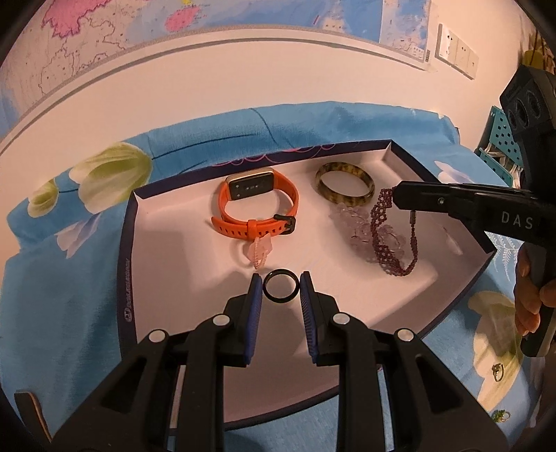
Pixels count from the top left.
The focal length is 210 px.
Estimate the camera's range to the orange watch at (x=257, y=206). Around 185 millimetres
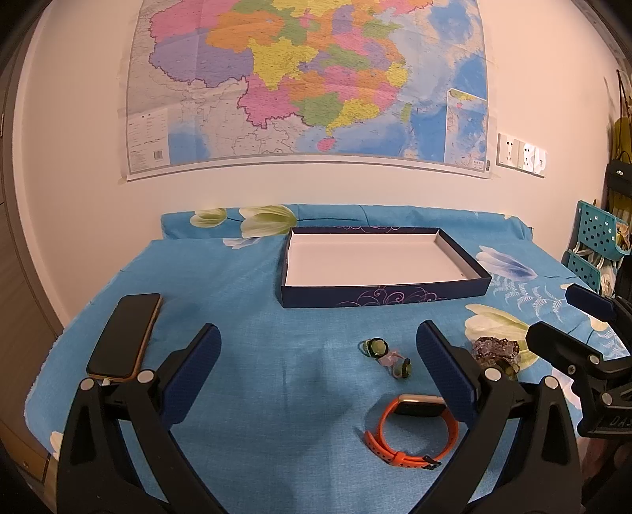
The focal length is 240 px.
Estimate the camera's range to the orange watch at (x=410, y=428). Around 148 millimetres
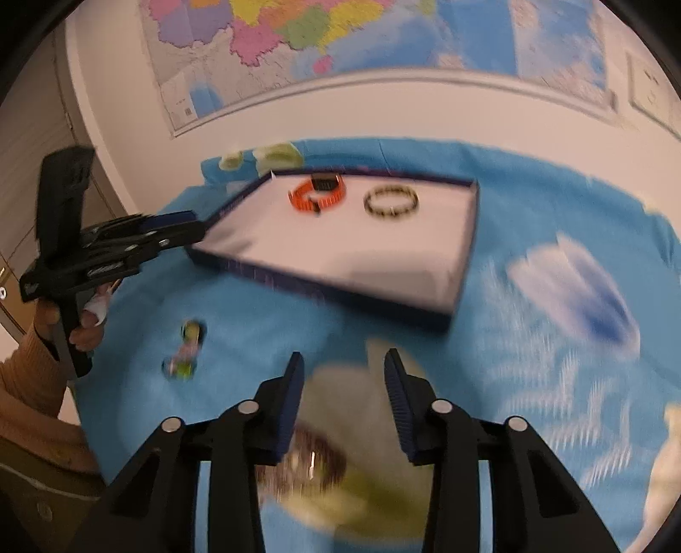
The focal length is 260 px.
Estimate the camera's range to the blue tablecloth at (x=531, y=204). Around 246 millimetres
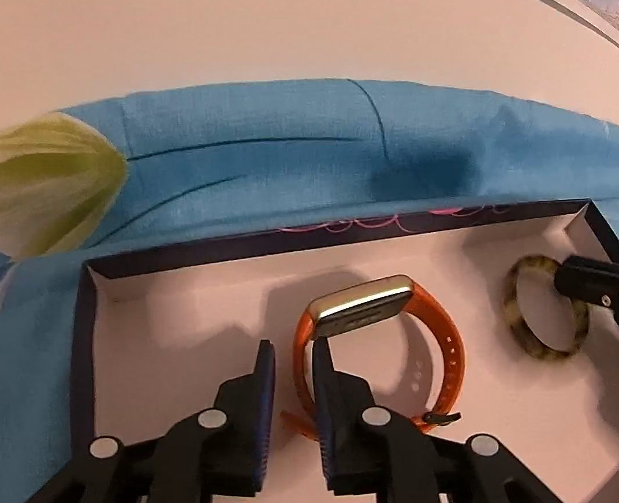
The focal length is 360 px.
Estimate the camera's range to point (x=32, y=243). Around 176 millimetres
